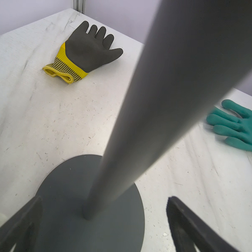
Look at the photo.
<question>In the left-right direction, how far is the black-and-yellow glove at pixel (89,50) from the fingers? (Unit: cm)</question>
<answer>3.9 cm to the left</answer>
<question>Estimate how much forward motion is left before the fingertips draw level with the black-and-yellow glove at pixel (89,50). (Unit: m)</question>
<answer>0.294 m</answer>
